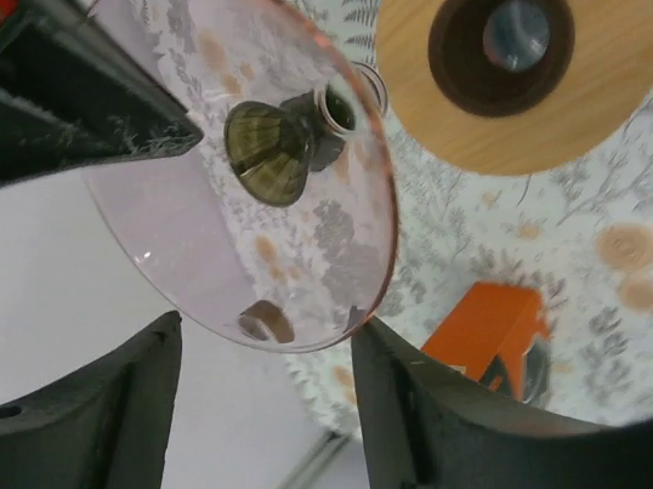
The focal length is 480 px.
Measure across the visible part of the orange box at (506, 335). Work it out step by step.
Actual size: about 9.4 cm
Edge pixels: (455, 307), (548, 359)
Apparent size = sqrt((548 - 455)^2 + (359 - 307)^2) = 107 px
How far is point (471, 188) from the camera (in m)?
0.401
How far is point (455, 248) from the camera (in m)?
0.441
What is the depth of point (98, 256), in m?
0.576
